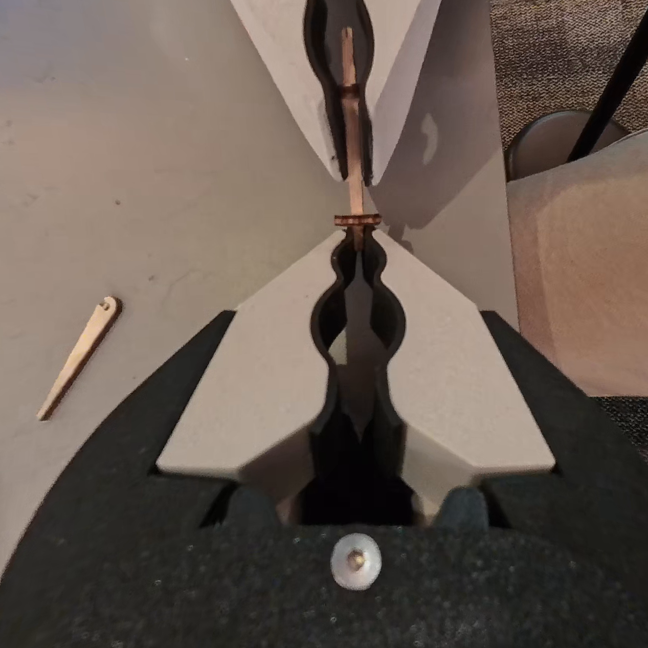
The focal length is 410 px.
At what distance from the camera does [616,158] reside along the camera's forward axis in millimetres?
184

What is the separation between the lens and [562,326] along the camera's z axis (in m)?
0.176

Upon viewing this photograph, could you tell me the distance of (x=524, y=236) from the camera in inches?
7.14

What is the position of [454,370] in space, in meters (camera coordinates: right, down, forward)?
(0.026, 0.009, 0.081)

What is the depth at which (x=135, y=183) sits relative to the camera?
18.3 centimetres

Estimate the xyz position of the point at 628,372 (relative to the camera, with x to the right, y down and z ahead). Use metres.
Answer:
(0.143, 0.021, 0.183)

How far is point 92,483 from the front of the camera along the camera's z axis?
69 millimetres

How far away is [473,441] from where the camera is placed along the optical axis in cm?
6.9

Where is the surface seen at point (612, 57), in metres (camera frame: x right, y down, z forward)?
(0.576, -0.533, 0.709)

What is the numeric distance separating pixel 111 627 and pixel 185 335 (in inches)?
4.81

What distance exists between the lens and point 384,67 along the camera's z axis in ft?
0.331

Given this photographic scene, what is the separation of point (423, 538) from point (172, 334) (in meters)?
0.135

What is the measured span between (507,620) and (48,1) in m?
0.313

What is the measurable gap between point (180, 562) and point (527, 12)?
3.589 ft

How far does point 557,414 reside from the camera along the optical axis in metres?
0.071

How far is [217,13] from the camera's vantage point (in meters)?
0.184
